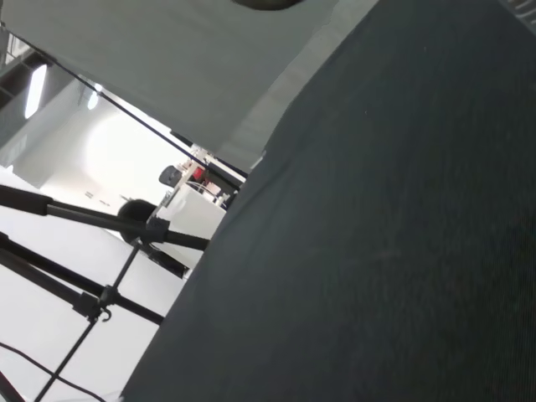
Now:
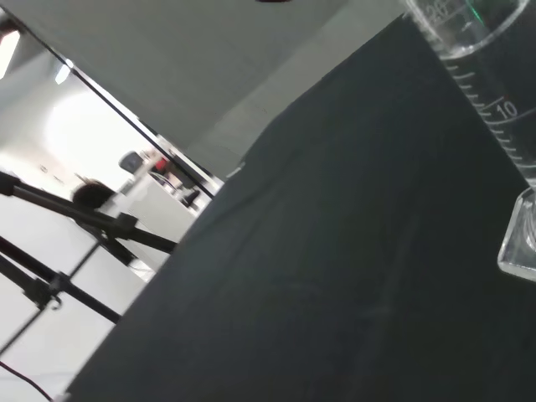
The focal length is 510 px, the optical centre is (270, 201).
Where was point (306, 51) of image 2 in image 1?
[321, 35]
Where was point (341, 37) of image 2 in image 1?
[353, 15]
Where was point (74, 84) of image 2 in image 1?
[106, 108]
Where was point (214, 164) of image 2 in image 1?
[244, 161]
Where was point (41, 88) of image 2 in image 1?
[75, 116]
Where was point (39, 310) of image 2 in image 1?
[90, 323]
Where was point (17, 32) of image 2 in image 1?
[44, 65]
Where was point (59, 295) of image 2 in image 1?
[109, 307]
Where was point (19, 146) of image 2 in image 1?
[63, 175]
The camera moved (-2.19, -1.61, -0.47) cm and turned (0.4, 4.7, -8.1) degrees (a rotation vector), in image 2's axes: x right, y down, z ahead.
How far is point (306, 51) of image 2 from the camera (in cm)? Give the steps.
Match in image 1: (321, 35)
Lens distortion: small
Without the rotation = (321, 35) rotated by (-0.4, -4.7, 8.1) degrees = (301, 46)
Parallax in x = 301 - 306 = -5 px, too small to triangulate
Estimated depth ≈ 188.2 cm
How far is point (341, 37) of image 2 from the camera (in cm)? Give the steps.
Match in image 1: (353, 15)
Lens distortion: small
Without the rotation = (353, 15) rotated by (-0.4, -4.7, 8.1) degrees = (335, 32)
Parallax in x = 335 - 341 = -6 px, too small to triangulate
Estimated depth ≈ 181.5 cm
